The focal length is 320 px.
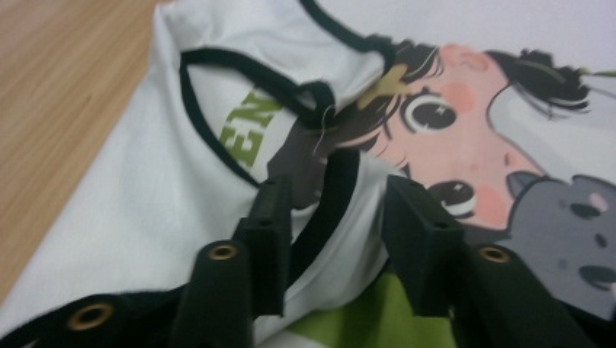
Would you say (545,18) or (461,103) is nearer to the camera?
(461,103)

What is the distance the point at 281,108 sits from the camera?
0.168 metres

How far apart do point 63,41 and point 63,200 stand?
0.505 ft

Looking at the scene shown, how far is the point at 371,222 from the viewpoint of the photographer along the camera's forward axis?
96mm

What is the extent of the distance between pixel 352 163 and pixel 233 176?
0.229 ft

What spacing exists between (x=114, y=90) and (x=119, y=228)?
104 millimetres

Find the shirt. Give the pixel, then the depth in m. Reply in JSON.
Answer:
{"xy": [166, 180], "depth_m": 0.154}

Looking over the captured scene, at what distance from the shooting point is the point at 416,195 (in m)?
0.084

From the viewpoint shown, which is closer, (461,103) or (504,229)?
(504,229)

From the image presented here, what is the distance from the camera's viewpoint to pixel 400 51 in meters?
0.178

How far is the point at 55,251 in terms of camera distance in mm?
141

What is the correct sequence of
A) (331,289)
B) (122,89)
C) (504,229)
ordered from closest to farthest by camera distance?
(331,289) < (504,229) < (122,89)

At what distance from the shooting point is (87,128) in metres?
0.186

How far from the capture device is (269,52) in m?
0.182

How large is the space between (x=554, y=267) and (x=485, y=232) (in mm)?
24

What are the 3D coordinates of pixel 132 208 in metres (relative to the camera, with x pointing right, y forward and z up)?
(-0.082, 0.148, -0.016)

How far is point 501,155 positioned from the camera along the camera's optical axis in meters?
0.136

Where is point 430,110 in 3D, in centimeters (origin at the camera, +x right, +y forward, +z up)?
(6.1, 15.4, 3.1)
